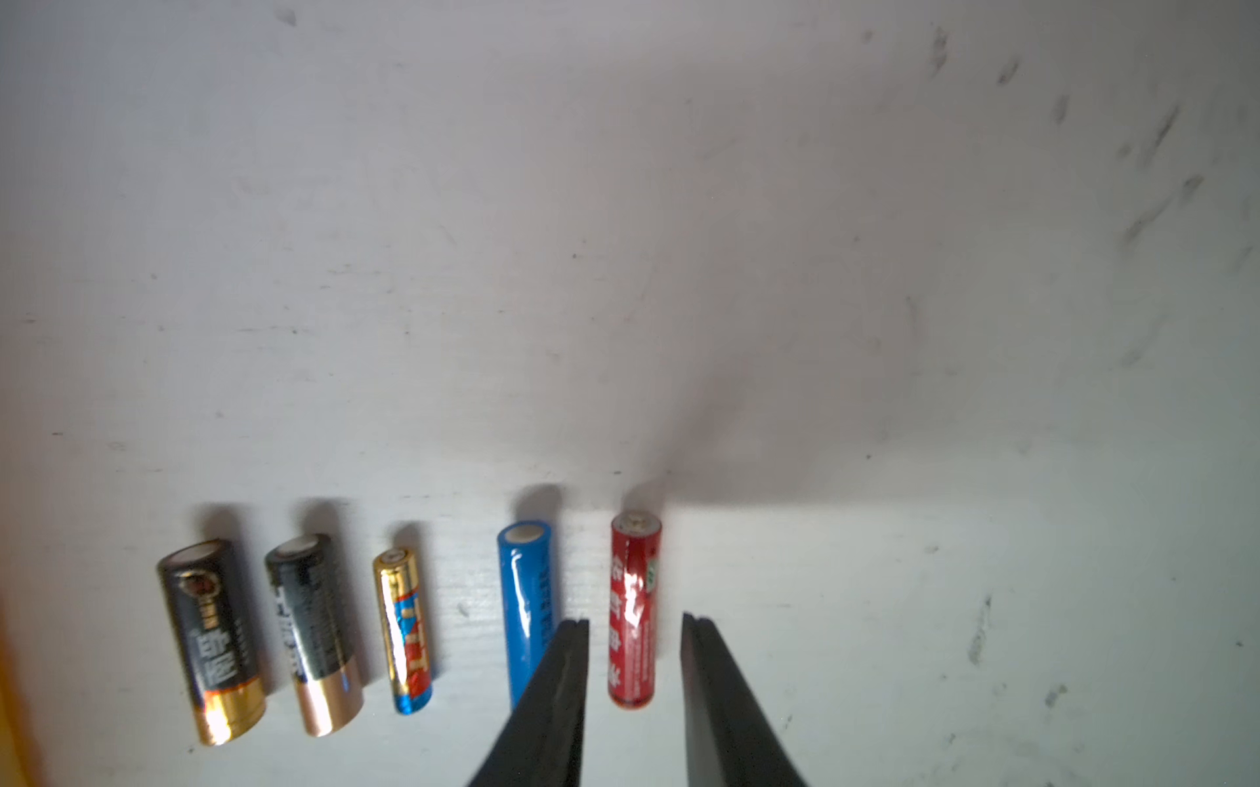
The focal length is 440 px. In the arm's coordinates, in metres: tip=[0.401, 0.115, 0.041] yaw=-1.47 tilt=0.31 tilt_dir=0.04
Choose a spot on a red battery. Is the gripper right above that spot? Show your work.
Red battery: pixel (636, 579)
Spot straight below the gripper: (628, 597)
Gap right in the image ≈ 0.002 m
Gap up in the image ≈ 0.005 m
Image right, in the arm's axes = (cos(yaw), sin(yaw)) = (cos(-1.47), sin(-1.47)) = (0.101, -0.995)
Image up, in the arm's axes = (-sin(yaw), cos(yaw)) = (0.995, 0.101)
Move = gap right × image right + gap up × image up = 0.002 × (0.101, -0.995) + 0.005 × (0.995, 0.101) = (0.005, -0.001) m
Goal = tip + move = (0.401, 0.115) + (0.005, -0.001) = (0.406, 0.114) m
Distance to move = √(0.005² + (-0.001)²) = 0.005 m
Lined up (within 0.02 m)? 0.005 < 0.02, so yes
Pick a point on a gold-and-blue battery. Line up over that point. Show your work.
Gold-and-blue battery: pixel (406, 633)
Spot straight below the gripper: (628, 597)
Gap right in the image ≈ -0.058 m
Gap up in the image ≈ -0.012 m
Image right, in the arm's axes = (cos(yaw), sin(yaw)) = (cos(-1.47), sin(-1.47)) = (0.101, -0.995)
Image up, in the arm's axes = (-sin(yaw), cos(yaw)) = (0.995, 0.101)
Move = gap right × image right + gap up × image up = -0.058 × (0.101, -0.995) + (-0.012) × (0.995, 0.101) = (-0.018, 0.056) m
Goal = tip + move = (0.401, 0.115) + (-0.018, 0.056) = (0.383, 0.171) m
Distance to move = √((-0.018)² + 0.056²) = 0.059 m
Lined up before moving (within 0.02 m)? 0.059 ≥ 0.02, so no
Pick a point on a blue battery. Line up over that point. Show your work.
Blue battery: pixel (524, 592)
Spot straight below the gripper: (628, 597)
Gap right in the image ≈ -0.025 m
Gap up in the image ≈ 0.002 m
Image right, in the arm's axes = (cos(yaw), sin(yaw)) = (cos(-1.47), sin(-1.47)) = (0.101, -0.995)
Image up, in the arm's axes = (-sin(yaw), cos(yaw)) = (0.995, 0.101)
Move = gap right × image right + gap up × image up = -0.025 × (0.101, -0.995) + 0.002 × (0.995, 0.101) = (-0.001, 0.025) m
Goal = tip + move = (0.401, 0.115) + (-0.001, 0.025) = (0.400, 0.140) m
Distance to move = √((-0.001)² + 0.025²) = 0.025 m
Lined up before moving (within 0.02 m)? 0.025 ≥ 0.02, so no
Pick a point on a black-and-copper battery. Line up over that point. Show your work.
Black-and-copper battery: pixel (314, 633)
Spot straight below the gripper: (628, 597)
Gap right in the image ≈ -0.079 m
Gap up in the image ≈ -0.010 m
Image right, in the arm's axes = (cos(yaw), sin(yaw)) = (cos(-1.47), sin(-1.47)) = (0.101, -0.995)
Image up, in the arm's axes = (-sin(yaw), cos(yaw)) = (0.995, 0.101)
Move = gap right × image right + gap up × image up = -0.079 × (0.101, -0.995) + (-0.010) × (0.995, 0.101) = (-0.018, 0.078) m
Goal = tip + move = (0.401, 0.115) + (-0.018, 0.078) = (0.383, 0.193) m
Distance to move = √((-0.018)² + 0.078²) = 0.080 m
Lined up before moving (within 0.02 m)? 0.080 ≥ 0.02, so no
